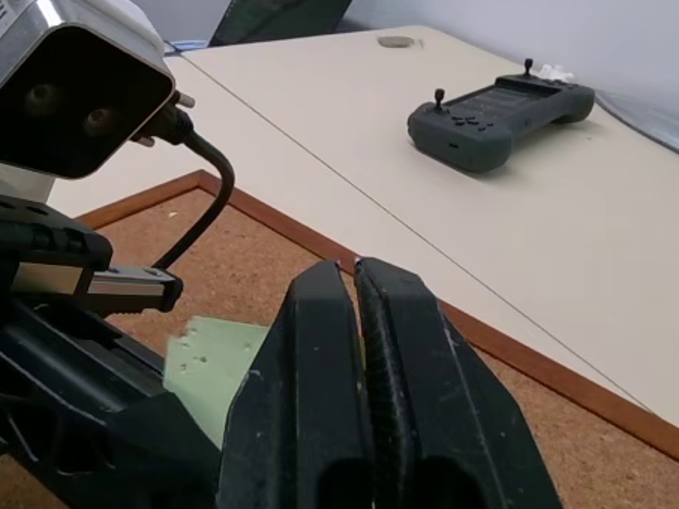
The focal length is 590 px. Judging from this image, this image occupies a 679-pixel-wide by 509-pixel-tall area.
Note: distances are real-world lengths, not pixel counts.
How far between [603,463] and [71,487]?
0.221 m

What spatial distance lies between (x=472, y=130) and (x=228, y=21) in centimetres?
78.3

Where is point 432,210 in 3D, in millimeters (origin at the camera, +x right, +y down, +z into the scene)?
(67, -32, 436)

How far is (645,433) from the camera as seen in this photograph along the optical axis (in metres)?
0.266

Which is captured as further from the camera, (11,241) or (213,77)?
(213,77)

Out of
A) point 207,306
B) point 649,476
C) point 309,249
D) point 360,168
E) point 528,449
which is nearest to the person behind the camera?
point 528,449

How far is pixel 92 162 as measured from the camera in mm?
145

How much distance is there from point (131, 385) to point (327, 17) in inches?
36.04

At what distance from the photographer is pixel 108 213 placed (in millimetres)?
360

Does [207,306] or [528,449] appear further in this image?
[207,306]

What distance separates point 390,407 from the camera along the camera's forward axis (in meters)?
0.067

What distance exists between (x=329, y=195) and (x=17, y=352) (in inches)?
13.39

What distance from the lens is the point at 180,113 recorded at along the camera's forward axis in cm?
17.0

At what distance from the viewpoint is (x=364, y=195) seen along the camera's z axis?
0.447 m

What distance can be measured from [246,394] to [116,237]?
30.3 cm

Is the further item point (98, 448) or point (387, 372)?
point (98, 448)

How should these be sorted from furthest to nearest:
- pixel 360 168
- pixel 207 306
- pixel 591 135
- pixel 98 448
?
pixel 591 135 → pixel 360 168 → pixel 207 306 → pixel 98 448

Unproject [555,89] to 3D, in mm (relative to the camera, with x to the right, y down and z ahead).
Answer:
(207, -160, 579)

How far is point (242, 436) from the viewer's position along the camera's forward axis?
63 millimetres

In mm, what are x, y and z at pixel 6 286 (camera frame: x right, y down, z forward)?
(-69, 7, 118)

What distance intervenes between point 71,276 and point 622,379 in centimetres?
27.5

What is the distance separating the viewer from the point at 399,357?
71 mm

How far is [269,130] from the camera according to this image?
0.523 meters
